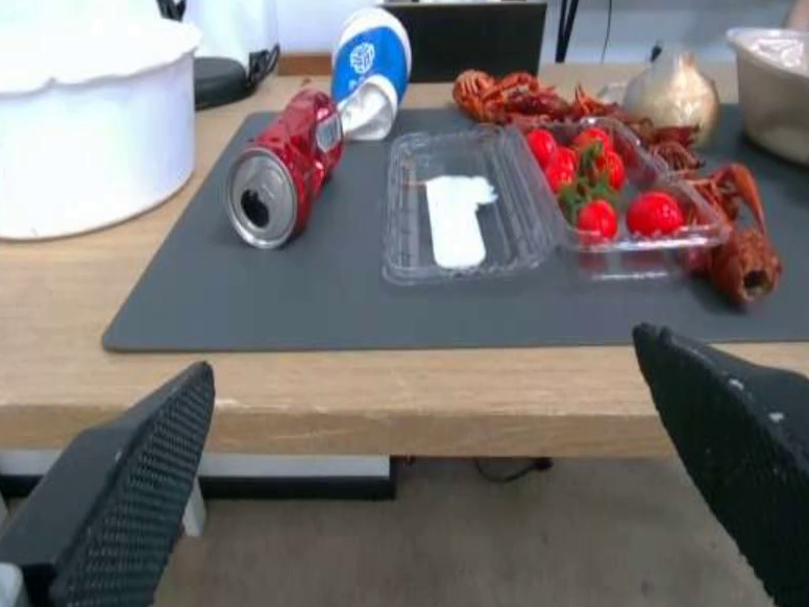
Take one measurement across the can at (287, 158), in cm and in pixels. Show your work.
Actual span ≈ 13.0 cm
Edges: (246, 241), (321, 92)
Apparent span = √((321 - 246)² + (241 - 92)²) = 167 px
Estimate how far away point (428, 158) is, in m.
0.464
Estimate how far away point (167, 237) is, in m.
0.379
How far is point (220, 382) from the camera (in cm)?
25.9
